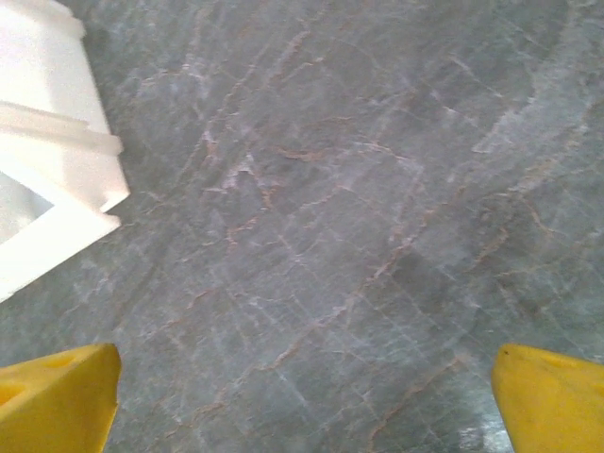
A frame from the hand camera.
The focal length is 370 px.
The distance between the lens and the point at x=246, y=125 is one hundred ninety-seven millimetres.
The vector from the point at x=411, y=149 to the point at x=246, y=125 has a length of eighty-eight millimetres.
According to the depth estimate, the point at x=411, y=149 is one hundred sixty millimetres from the camera.
